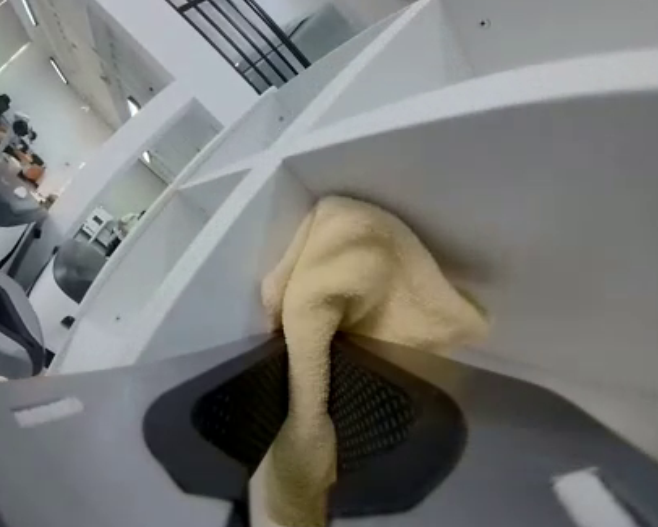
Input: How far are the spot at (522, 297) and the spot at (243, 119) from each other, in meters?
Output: 0.557 meters
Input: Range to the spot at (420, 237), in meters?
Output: 0.108 meters
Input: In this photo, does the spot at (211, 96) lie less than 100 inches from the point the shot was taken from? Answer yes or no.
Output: yes
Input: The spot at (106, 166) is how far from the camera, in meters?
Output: 1.226 meters
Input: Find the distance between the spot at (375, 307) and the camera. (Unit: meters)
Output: 0.110 meters
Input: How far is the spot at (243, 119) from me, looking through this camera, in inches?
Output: 17.9 inches
